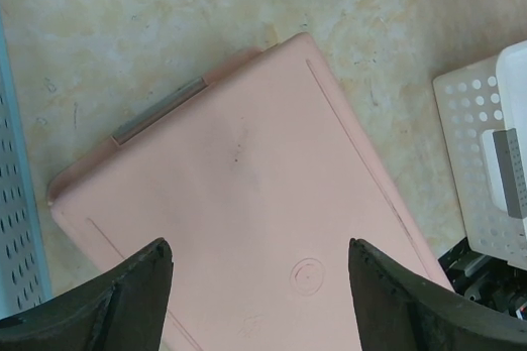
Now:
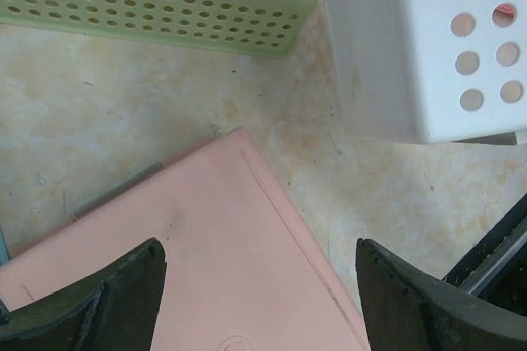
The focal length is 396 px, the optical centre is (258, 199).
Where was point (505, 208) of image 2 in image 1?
hidden
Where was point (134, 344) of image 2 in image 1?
on the gripper
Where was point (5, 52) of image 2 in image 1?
out of view
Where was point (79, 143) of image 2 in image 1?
[97, 49]
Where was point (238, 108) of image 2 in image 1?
[279, 36]
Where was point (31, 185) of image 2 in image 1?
[39, 90]
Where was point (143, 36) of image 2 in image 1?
out of view
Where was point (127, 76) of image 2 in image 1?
out of view
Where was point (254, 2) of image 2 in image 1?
out of view
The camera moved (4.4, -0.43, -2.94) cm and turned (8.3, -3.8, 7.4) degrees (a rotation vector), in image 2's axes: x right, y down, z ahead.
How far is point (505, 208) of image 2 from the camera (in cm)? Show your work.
In image 1: hidden, so can't triangulate
Estimated depth ≈ 46.4 cm
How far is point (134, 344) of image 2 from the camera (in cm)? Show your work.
In image 1: it moves with the camera, so can't triangulate
Estimated depth ≈ 11.4 cm
